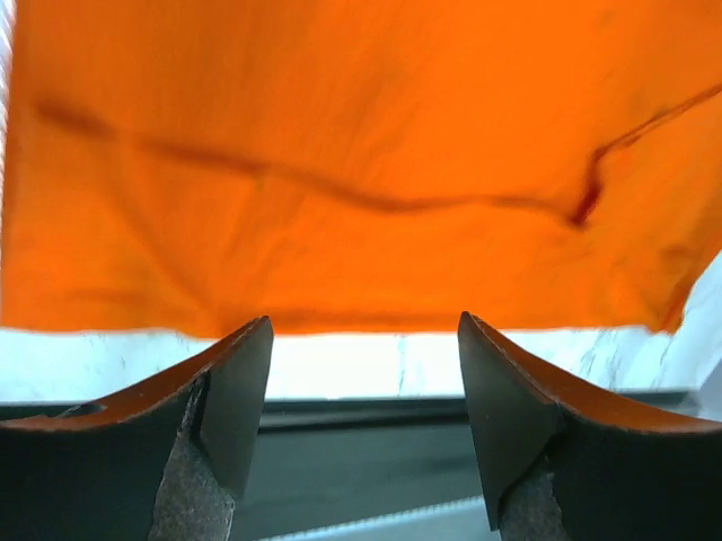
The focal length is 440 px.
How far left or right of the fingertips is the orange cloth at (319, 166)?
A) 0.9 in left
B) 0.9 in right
A)
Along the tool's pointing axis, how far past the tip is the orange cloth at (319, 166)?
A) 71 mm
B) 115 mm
B)
